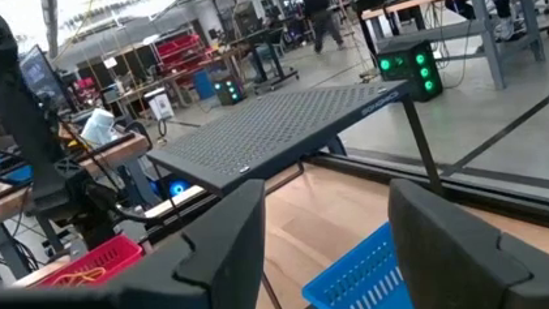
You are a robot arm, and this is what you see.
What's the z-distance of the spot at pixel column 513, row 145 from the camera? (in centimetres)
226.2 cm.
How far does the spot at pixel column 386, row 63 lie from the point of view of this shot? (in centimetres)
346.4 cm.
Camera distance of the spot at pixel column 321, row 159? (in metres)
0.743 m.
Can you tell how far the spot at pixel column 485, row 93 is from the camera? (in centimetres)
309.1 cm.
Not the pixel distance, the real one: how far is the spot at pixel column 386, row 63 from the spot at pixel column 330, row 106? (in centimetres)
321.9 cm.
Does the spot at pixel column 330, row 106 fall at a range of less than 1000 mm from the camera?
Yes.
